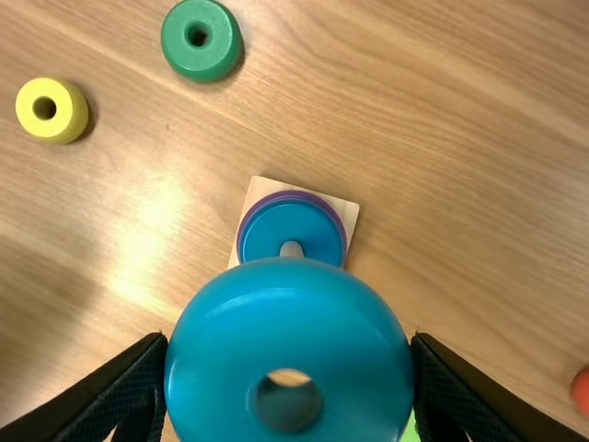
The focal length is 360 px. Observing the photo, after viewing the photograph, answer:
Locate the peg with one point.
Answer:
[291, 250]

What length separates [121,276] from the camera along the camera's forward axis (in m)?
0.290

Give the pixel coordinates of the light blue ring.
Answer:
[289,321]

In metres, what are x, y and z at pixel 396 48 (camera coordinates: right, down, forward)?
(0.082, -0.133, 0.271)

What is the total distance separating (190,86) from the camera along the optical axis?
0.275m

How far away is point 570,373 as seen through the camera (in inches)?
11.64

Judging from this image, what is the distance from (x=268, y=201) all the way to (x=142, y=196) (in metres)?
0.115

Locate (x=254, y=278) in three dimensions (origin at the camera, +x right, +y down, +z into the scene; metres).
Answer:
(-0.008, 0.013, 0.081)

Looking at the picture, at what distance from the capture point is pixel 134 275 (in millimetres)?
290

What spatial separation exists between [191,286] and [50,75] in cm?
19.9

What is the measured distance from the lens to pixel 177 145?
0.280 meters

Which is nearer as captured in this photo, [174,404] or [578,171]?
[174,404]

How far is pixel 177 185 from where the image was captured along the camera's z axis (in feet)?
0.928

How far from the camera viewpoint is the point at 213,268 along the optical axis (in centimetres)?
28.9

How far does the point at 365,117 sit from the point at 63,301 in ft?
0.941

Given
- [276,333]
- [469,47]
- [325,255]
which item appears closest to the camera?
[276,333]

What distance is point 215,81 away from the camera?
275 mm

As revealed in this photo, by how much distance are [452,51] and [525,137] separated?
0.292 feet
